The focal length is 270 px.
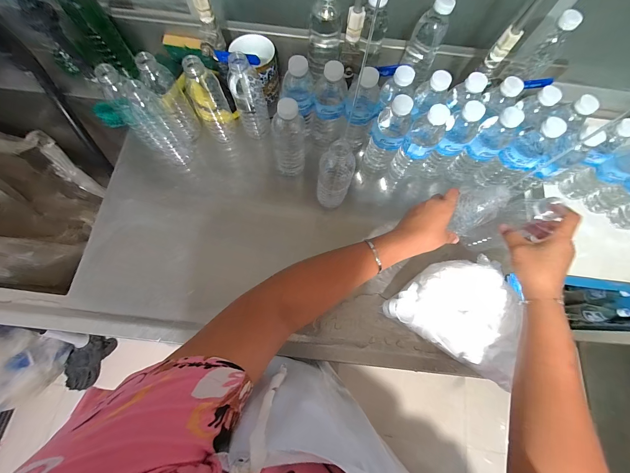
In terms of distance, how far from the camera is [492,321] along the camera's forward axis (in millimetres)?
409

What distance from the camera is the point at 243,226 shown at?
1.749ft

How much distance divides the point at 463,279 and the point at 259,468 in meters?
0.384

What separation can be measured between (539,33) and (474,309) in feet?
1.775

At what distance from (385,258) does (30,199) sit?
1.028m

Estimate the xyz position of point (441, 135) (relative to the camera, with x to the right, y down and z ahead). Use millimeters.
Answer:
(208, -166, 442)

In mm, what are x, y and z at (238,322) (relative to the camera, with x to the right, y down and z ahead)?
(-84, 95, 293)

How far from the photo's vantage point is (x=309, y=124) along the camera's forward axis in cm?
54.1

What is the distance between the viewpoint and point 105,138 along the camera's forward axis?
71.3 cm

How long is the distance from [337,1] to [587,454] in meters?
0.674

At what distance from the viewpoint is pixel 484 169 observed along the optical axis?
1.726 ft

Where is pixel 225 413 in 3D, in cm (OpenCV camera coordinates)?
(-6.7, 13.2, 20.0)

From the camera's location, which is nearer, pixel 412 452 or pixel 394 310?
pixel 394 310

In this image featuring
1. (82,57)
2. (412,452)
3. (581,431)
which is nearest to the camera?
(581,431)

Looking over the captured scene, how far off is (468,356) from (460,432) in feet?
3.680

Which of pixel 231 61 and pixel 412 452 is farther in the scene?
pixel 412 452

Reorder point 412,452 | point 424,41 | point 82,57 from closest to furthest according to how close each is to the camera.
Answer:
point 424,41
point 82,57
point 412,452

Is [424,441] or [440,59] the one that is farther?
[424,441]

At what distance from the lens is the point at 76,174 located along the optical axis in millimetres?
820

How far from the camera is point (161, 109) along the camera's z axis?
481mm

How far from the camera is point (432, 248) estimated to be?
40.6 centimetres

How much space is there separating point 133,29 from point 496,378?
3.203 ft

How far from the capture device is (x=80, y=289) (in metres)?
0.492
